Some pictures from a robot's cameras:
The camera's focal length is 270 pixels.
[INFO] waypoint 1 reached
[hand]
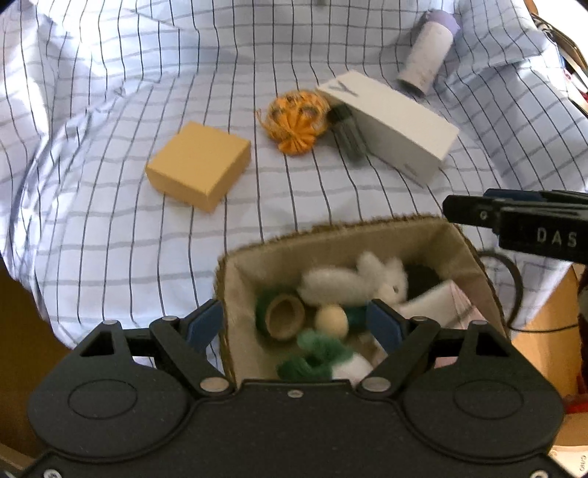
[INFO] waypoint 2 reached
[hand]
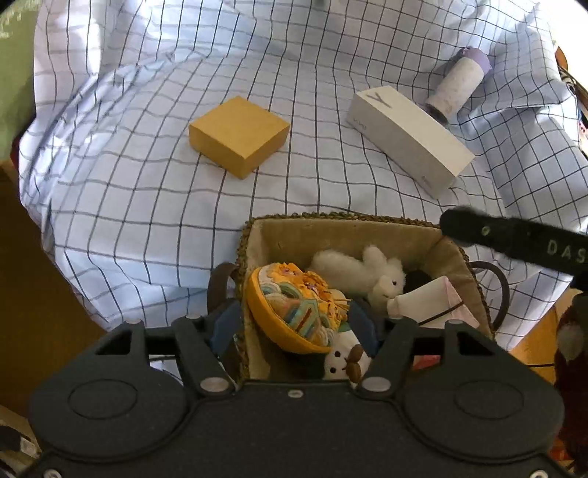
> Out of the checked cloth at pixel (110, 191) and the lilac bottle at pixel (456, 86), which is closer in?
checked cloth
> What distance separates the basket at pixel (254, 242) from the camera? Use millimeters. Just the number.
228
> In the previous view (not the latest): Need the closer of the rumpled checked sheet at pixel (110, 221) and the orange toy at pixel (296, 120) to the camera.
rumpled checked sheet
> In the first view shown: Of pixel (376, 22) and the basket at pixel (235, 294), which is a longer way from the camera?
pixel (376, 22)
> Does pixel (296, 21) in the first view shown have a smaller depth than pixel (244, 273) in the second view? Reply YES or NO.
NO.
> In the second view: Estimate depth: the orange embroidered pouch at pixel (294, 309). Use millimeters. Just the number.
166
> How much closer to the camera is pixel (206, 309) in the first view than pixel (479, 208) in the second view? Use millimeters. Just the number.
231
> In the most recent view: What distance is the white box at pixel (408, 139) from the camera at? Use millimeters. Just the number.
313
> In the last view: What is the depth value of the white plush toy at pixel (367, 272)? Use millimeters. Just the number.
272
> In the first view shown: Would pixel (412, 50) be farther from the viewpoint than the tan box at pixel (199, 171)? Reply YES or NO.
YES.
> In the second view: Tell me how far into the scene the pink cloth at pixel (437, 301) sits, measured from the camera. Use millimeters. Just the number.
217
